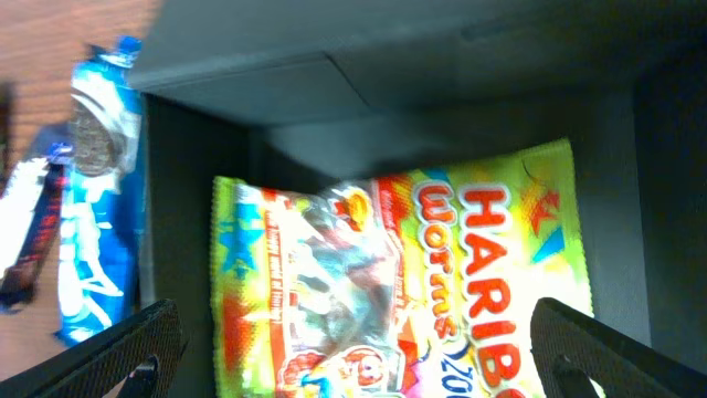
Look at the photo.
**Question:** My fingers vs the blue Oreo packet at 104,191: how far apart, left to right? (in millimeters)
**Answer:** Left: 135 millimeters.

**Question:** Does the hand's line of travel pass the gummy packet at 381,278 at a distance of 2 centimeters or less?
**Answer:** No.

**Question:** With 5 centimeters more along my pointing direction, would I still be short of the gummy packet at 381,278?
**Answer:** Yes.

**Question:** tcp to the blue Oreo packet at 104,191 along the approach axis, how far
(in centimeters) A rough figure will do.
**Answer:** 10 centimeters.

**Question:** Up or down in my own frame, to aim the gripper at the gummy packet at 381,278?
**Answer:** Down.

